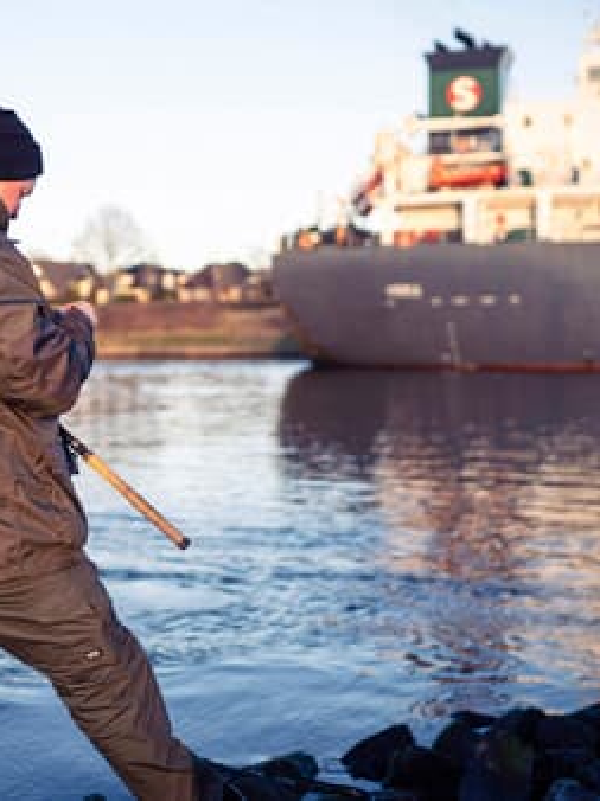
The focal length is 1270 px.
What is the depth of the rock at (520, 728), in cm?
402.0
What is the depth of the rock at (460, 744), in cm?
394.7
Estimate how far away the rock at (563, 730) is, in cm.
399.2
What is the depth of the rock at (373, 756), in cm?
403.5
